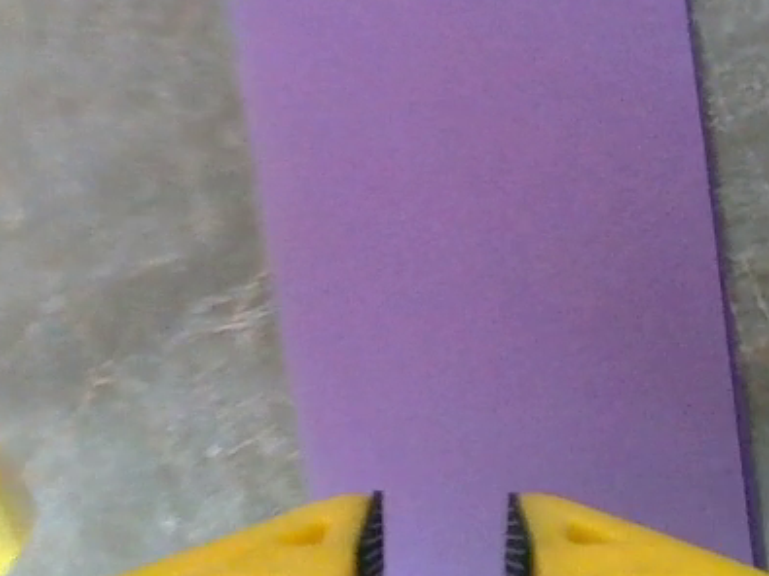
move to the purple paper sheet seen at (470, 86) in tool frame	0.4 cm to the right, 4.0 cm up and 5.8 cm forward
